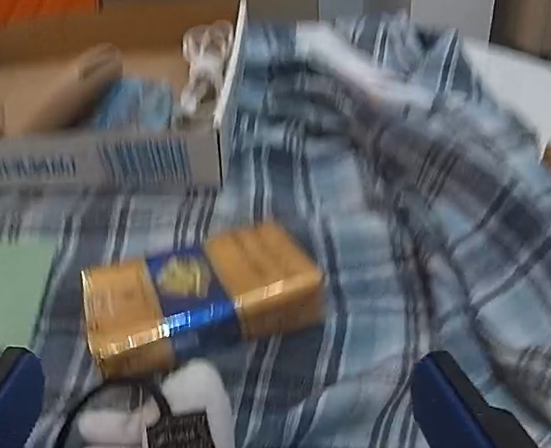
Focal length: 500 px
(1) Does the point at x=175, y=33 or the gold-and-blue packet at pixel x=200, y=299 sit farther from the camera?
Solution: The point at x=175, y=33 is deeper.
(2) Estimate how far the blue plaid cloth at pixel x=347, y=324 lies from the gold-and-blue packet at pixel x=200, y=299 in the physical scene.
Solution: They're about 2.3 in apart.
(3) For this image, determine the depth of the point at x=549, y=309.
Solution: I'd say 7.2 in.
(4) Tell me the distance from the camera to the point at x=283, y=380.
Solution: Somewhere near 7.1 in.
